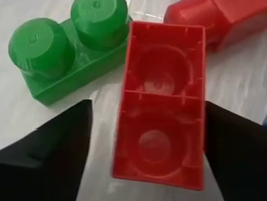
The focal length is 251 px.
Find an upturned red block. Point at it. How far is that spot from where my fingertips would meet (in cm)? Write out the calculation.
Where the fingertips would meet: at (138, 113), depth ≈ 11.0 cm
Upturned red block: at (160, 109), depth ≈ 8.6 cm
Ahead = object depth - fingertip depth = 8.6 - 11.0 = -2.4 cm
Right of the fingertips ≈ 0.6 cm
Down from the fingertips ≈ -0.5 cm
Total distance = sqrt(ahead^2 + right^2 + down^2) = sqrt((-2.4)^2 + 0.6^2 + (-0.5)^2) = 2.5 cm
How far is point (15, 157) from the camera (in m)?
0.060
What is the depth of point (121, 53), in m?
0.123
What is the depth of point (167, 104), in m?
0.084
